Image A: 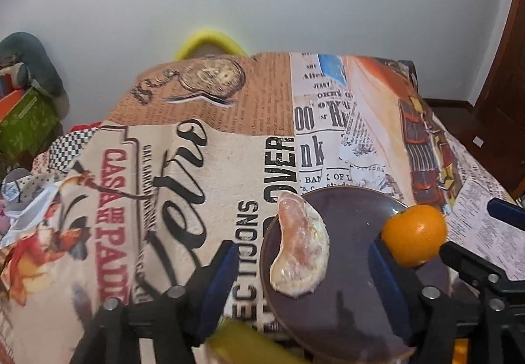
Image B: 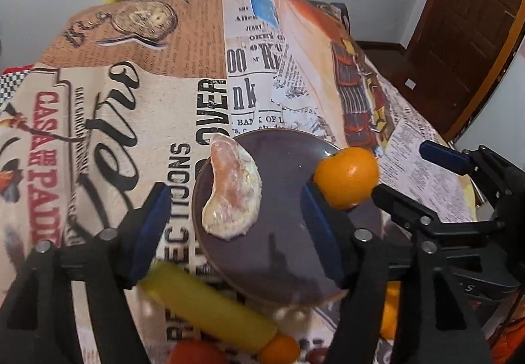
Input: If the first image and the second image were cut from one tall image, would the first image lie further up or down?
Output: Up
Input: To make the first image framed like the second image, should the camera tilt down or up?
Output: Down
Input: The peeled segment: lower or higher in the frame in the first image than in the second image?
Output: Lower
